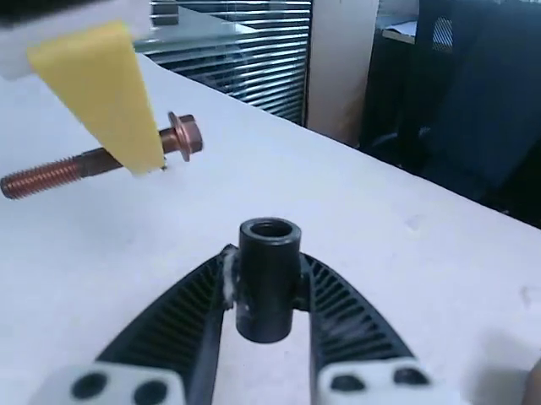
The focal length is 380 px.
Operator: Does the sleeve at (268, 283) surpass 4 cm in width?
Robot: no
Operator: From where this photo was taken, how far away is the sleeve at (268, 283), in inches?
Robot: Maybe 4.8 in.
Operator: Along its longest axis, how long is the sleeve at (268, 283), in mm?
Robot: 42 mm.
